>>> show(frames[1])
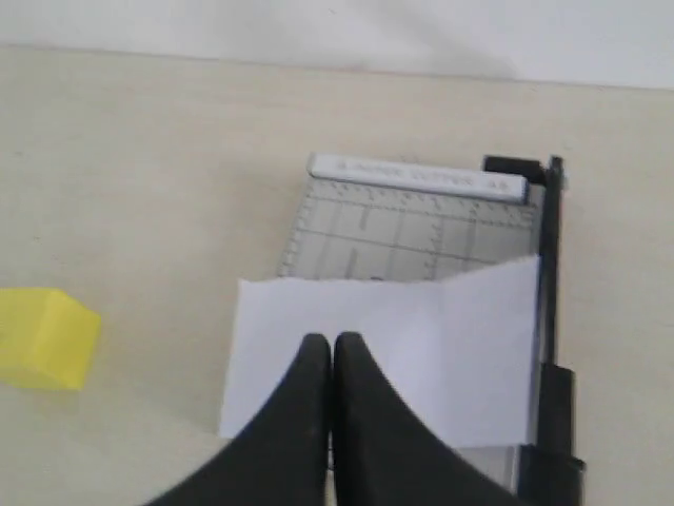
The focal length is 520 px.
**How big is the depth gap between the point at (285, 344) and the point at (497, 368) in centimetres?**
4.7

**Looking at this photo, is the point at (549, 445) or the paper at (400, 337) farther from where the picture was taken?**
paper at (400, 337)

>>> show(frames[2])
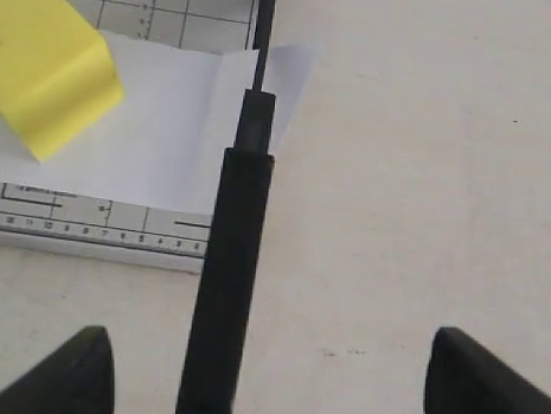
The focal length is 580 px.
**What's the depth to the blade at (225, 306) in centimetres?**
19.4

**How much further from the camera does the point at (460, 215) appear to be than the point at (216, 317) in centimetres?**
18.6

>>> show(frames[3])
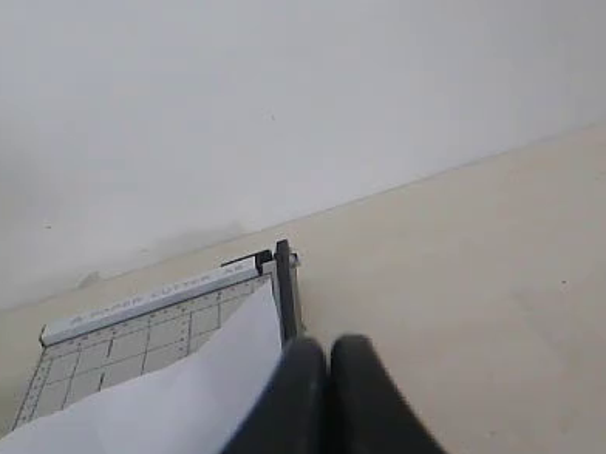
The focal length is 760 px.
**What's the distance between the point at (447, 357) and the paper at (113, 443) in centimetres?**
20.1

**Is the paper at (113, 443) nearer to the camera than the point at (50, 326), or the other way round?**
paper at (113, 443)

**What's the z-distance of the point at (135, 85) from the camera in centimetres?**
64.5

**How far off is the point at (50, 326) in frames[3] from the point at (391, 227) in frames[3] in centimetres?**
27.7

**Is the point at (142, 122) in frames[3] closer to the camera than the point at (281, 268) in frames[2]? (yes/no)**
No

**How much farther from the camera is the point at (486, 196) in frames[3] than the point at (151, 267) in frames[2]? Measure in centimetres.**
28.4

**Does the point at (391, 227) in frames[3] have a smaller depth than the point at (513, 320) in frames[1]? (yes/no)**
No

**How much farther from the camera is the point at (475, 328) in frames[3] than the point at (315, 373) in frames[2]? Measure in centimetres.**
14.8

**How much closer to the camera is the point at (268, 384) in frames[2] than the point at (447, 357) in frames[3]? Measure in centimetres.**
13.7

